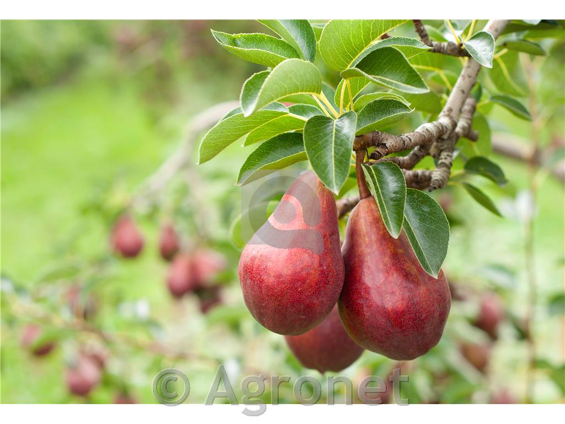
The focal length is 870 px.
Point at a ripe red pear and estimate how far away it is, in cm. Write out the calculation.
Pixel: (294, 260)
Opposite edges: (278, 333), (313, 173)
Size in the image = sqrt((313 - 278)**2 + (333 - 173)**2) = 164 px
Actual size ~ 10.1 cm
Depth = focal length * actual size / size in the image = 870 * 10.1 / 164 = 53.6 cm
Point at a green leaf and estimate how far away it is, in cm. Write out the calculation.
Pixel: (426, 230)
Opposite edges: (415, 189), (437, 277)
Size in the image = sqrt((437 - 415)**2 + (277 - 189)**2) = 91 px
Actual size ~ 5.6 cm
Depth = focal length * actual size / size in the image = 870 * 5.6 / 91 = 53.5 cm
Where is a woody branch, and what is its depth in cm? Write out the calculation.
Pixel: (435, 130)
Opposite edges: (348, 205), (508, 21)
Size in the image = sqrt((508 - 348)**2 + (205 - 21)**2) = 244 px
Actual size ~ 16.6 cm
Depth = focal length * actual size / size in the image = 870 * 16.6 / 244 = 59.2 cm
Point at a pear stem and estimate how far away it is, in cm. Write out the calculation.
Pixel: (361, 174)
Opposite edges: (358, 150), (363, 197)
Size in the image = sqrt((363 - 358)**2 + (197 - 150)**2) = 47 px
Actual size ~ 3.1 cm
Depth = focal length * actual size / size in the image = 870 * 3.1 / 47 = 57.4 cm
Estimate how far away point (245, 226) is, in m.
0.651
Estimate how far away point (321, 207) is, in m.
0.561
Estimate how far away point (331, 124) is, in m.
0.526
